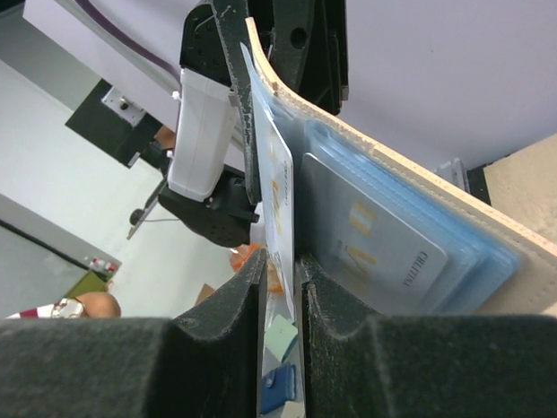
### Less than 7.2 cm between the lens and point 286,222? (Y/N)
N

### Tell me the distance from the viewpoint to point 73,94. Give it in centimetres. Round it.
285 cm

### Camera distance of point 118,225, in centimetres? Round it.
270 cm

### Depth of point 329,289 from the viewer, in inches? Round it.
4 in

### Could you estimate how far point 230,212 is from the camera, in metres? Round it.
0.45 m

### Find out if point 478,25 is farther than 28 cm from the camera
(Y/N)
Y

